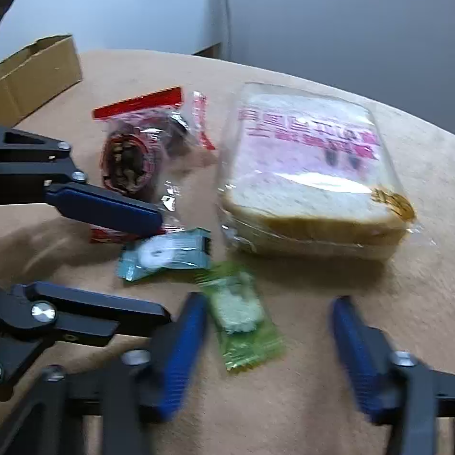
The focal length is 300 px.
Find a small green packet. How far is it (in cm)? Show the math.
Position in the image: (249, 337)
Edge pixels: (214, 322), (262, 306)
Size in pixels = sqrt((262 - 214)^2 + (322 - 306)^2) = 51 px
True size: about 2.1 cm
Depth = focal length * true size / size in pixels = 300 * 2.1 / 51 = 12.4 cm
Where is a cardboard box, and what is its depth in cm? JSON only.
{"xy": [47, 67], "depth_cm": 23.4}
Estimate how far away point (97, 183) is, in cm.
17.2
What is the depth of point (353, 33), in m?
0.526
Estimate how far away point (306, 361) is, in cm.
11.0
